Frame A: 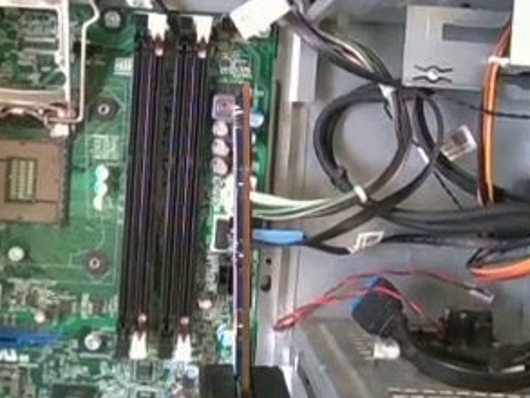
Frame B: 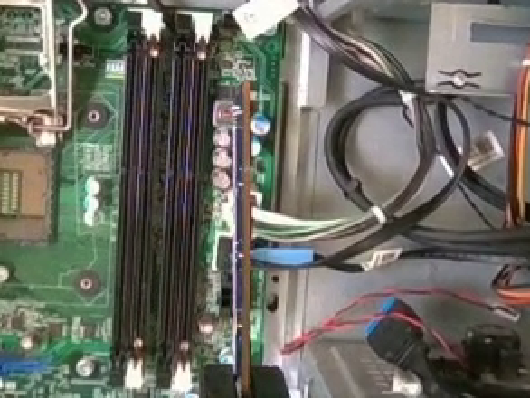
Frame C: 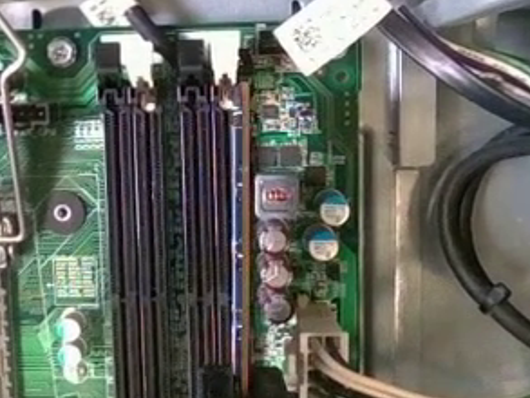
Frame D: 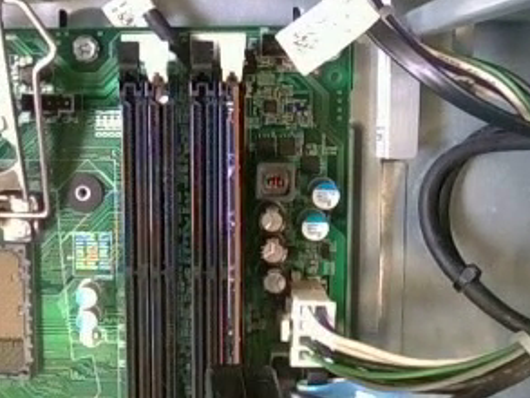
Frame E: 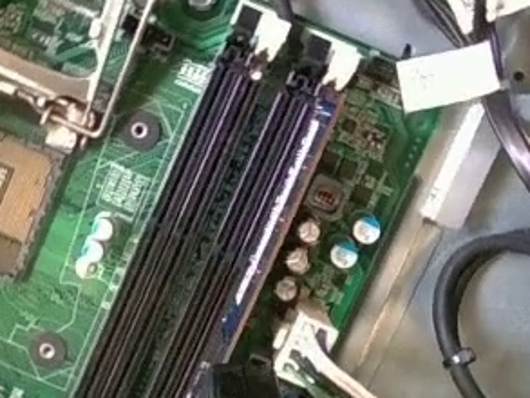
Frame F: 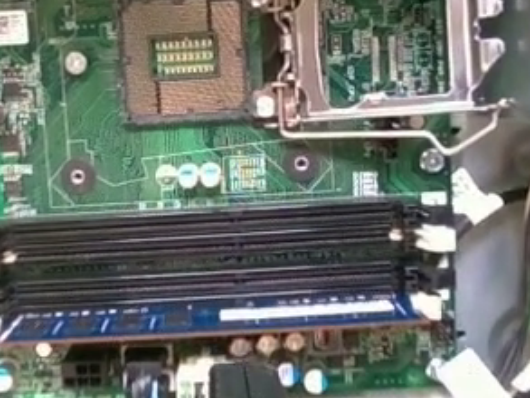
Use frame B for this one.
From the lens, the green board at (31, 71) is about 303 mm away.
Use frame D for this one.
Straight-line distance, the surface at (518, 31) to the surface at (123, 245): 135 mm.
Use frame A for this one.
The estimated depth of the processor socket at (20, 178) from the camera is 338 mm.
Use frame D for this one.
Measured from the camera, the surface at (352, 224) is 229 mm away.
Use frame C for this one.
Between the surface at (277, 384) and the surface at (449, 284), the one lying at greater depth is the surface at (449, 284).
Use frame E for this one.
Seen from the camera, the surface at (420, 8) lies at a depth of 221 mm.
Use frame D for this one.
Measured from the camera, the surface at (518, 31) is 222 mm away.
